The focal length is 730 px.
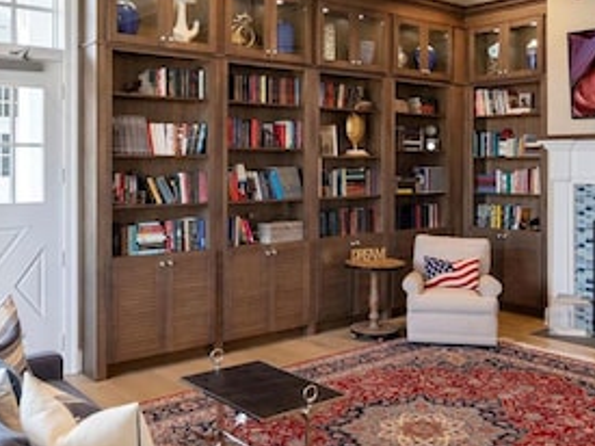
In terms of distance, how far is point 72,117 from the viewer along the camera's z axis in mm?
4908

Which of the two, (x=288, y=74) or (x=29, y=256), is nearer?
(x=29, y=256)

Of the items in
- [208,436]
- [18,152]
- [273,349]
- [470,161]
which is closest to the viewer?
[208,436]

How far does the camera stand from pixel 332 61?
19.9ft

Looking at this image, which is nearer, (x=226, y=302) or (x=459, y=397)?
(x=459, y=397)

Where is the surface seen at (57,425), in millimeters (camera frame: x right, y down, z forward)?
(-678, 567, 2078)

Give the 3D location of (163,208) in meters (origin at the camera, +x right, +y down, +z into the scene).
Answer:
(-1.01, -0.11, 5.45)

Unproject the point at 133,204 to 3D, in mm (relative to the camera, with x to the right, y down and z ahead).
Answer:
(-1157, -134, 5104)

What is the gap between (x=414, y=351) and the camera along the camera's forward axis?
5.42 metres

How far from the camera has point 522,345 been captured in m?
5.59

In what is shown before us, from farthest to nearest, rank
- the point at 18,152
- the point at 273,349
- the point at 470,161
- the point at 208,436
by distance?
the point at 470,161, the point at 273,349, the point at 18,152, the point at 208,436

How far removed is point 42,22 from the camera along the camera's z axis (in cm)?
488

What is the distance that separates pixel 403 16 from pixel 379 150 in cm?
126

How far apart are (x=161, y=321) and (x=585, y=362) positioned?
117 inches

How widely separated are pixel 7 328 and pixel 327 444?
165cm

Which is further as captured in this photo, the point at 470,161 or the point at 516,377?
the point at 470,161

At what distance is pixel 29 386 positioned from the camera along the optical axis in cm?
221

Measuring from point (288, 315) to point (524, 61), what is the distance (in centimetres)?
334

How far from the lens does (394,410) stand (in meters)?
4.22

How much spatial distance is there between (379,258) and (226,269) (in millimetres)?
1402

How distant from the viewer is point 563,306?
6.08 meters

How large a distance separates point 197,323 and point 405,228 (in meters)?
2.39

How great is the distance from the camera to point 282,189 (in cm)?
593
